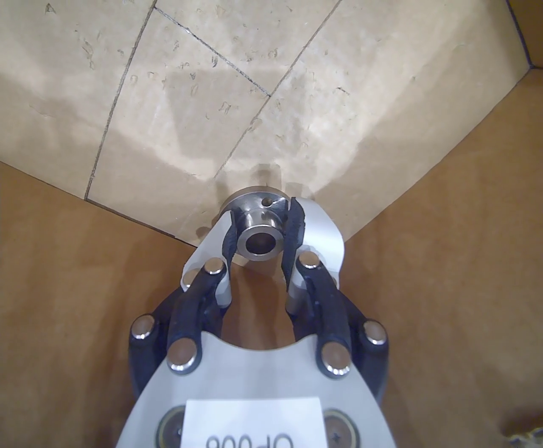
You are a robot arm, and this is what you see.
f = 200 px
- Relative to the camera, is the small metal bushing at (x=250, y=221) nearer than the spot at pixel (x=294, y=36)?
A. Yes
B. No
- B
